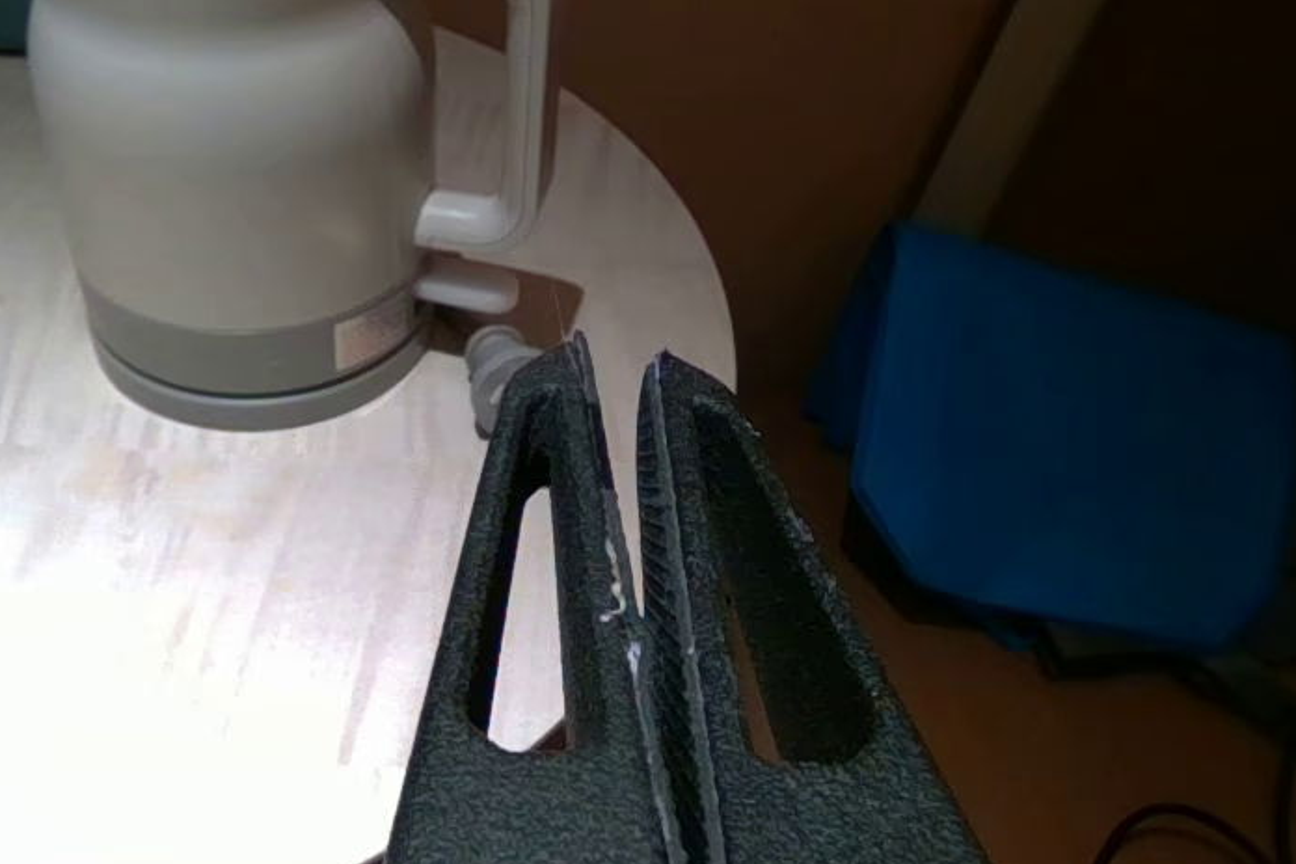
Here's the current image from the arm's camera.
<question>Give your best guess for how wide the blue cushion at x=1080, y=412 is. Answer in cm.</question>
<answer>28.3 cm.</answer>
